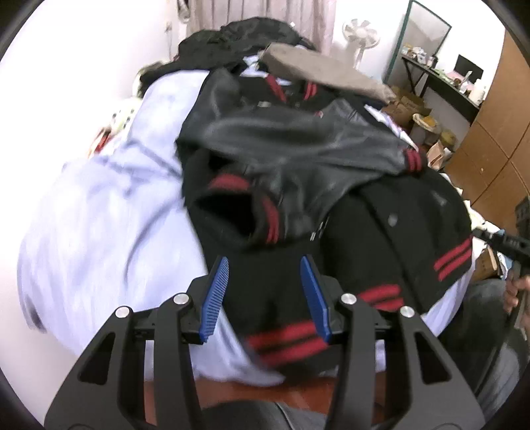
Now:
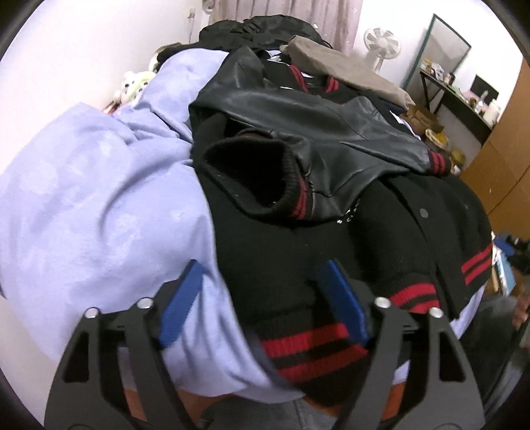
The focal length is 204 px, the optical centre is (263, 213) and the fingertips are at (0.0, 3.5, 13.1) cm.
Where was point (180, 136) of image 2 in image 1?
[171, 171]
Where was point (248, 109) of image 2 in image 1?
[229, 139]
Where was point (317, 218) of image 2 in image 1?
[290, 238]
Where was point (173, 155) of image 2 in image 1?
[168, 200]
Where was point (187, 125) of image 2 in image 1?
[176, 157]
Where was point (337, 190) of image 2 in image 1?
[309, 209]
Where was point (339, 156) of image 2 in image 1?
[312, 176]
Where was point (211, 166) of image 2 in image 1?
[200, 210]
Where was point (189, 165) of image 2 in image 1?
[183, 209]
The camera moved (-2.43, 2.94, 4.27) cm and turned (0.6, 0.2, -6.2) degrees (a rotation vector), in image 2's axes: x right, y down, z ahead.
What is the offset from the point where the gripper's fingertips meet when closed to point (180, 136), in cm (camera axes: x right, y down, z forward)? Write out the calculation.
In image 1: (171, 171)
Lens distortion: too large to triangulate
Estimated depth ~ 26.6 cm
Right of the camera ~ -12.2 cm
Down from the camera ~ -11.3 cm
Offset = (right, down, depth) - fingertips = (-12.2, -11.3, 26.6) - (0.0, 3.5, 13.1) = (-12.2, -14.8, 13.5) cm
Would closing now pinch that exact spot? no
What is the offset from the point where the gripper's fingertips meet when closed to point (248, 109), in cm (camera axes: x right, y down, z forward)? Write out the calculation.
In image 1: (229, 139)
Lens distortion: too large to triangulate
Estimated depth ~ 26.9 cm
Right of the camera ~ -2.2 cm
Down from the camera ~ -15.1 cm
Offset = (right, down, depth) - fingertips = (-2.2, -15.1, 26.9) - (0.0, 3.5, 13.1) = (-2.2, -18.6, 13.8) cm
Would closing now pinch that exact spot? no
